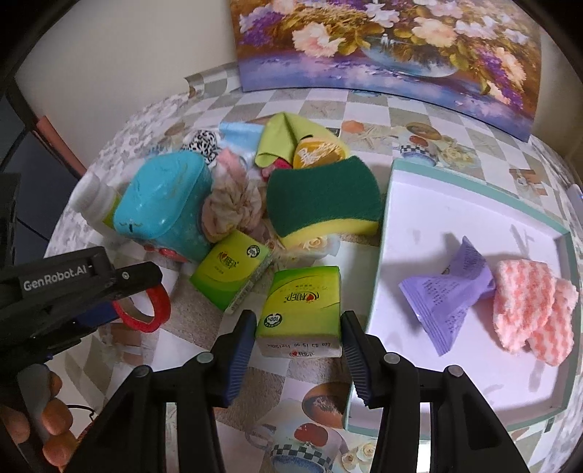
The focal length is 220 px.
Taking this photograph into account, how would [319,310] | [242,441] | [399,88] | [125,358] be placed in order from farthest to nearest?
[399,88]
[125,358]
[242,441]
[319,310]

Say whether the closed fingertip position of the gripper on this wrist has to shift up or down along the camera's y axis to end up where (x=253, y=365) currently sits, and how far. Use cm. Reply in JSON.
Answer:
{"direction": "down", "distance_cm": 5.3}

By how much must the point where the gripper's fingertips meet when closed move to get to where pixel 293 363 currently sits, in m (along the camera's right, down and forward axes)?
(-0.002, 0.048, 0.034)

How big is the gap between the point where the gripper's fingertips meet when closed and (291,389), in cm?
7.4

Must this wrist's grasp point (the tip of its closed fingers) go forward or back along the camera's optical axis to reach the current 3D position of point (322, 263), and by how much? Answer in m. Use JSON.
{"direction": "forward", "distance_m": 0.063}

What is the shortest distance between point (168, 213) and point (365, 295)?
0.16 meters

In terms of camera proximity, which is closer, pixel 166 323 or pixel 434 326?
pixel 434 326

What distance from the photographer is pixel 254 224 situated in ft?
0.70

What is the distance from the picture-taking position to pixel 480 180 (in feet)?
0.65

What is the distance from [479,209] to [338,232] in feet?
0.56

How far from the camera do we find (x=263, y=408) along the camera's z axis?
151 mm

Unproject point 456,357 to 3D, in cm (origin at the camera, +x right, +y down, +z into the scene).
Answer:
(13.5, 8.5, 13.8)

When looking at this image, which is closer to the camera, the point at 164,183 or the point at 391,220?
the point at 164,183

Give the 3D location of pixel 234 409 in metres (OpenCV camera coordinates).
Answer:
(-0.052, 0.130, 0.152)

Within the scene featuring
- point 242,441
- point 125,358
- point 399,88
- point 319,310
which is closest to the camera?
point 319,310

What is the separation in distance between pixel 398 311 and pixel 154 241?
0.649 feet

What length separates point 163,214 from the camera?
13.4 centimetres

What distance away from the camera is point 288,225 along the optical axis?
0.18m

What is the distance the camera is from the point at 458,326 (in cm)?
12.1

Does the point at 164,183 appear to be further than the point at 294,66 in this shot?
No

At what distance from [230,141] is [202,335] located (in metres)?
0.23

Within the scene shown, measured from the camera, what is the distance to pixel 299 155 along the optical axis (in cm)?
19.7

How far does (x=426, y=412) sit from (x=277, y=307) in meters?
0.15

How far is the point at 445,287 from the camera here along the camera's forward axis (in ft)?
0.42

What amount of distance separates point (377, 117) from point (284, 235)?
23.8cm

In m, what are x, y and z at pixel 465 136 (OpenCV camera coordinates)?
(0.258, -0.183, 0.230)

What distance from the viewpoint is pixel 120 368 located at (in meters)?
0.18
